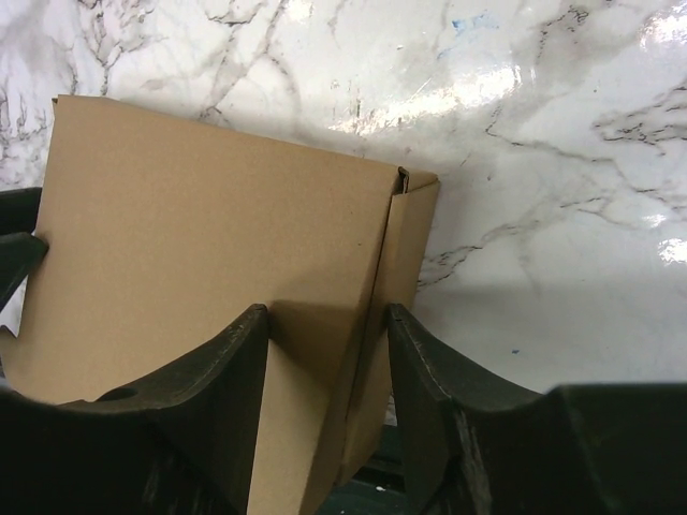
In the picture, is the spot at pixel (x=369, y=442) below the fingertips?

Yes.

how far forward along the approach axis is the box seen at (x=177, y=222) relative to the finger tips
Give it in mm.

41 mm in the pointing direction.

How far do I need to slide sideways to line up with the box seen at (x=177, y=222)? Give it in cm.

Roughly 6.2 cm to the left for the box seen at (x=177, y=222).

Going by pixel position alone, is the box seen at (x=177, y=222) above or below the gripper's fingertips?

In the image, the box seen at (x=177, y=222) is above the gripper's fingertips.

